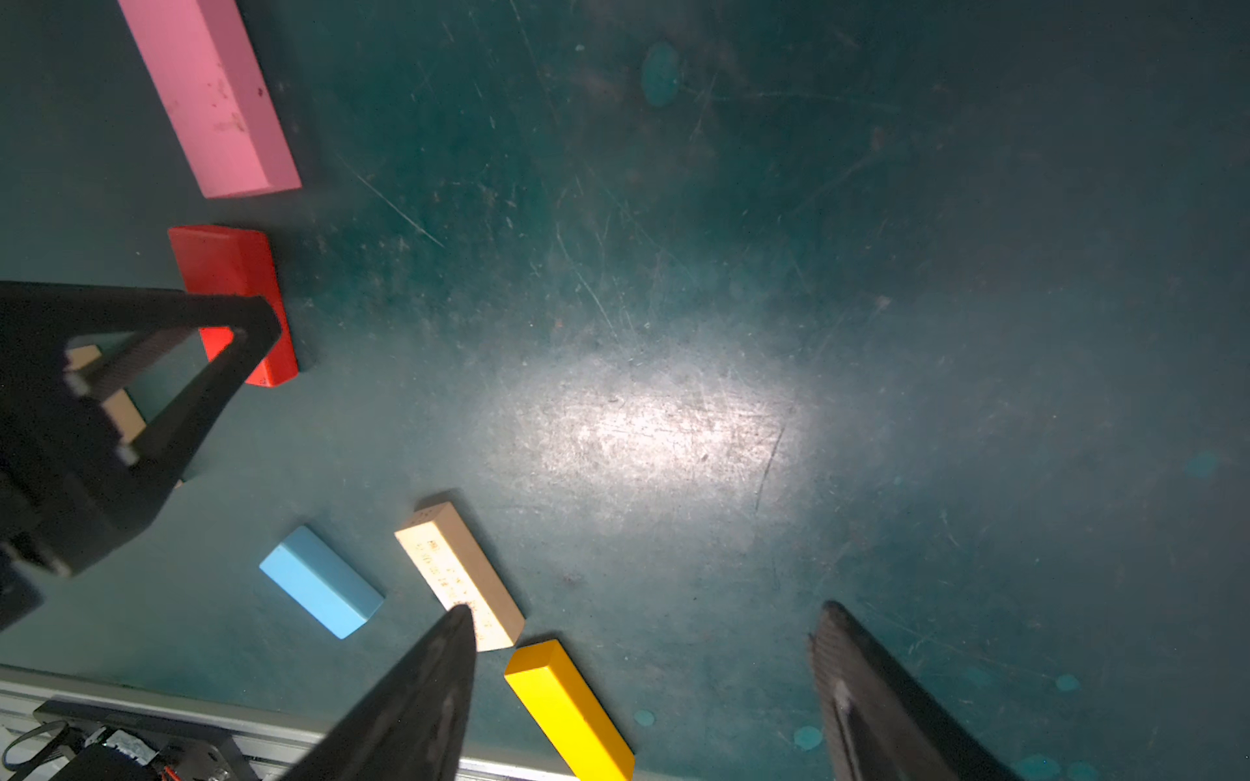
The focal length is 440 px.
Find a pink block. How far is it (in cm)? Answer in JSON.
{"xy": [193, 41], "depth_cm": 13.7}
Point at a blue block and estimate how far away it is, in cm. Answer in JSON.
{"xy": [314, 576], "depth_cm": 23.0}
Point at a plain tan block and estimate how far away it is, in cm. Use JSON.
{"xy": [444, 551], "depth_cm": 20.5}
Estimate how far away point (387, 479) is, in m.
0.215
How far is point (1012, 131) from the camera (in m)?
0.123
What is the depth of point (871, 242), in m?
0.139
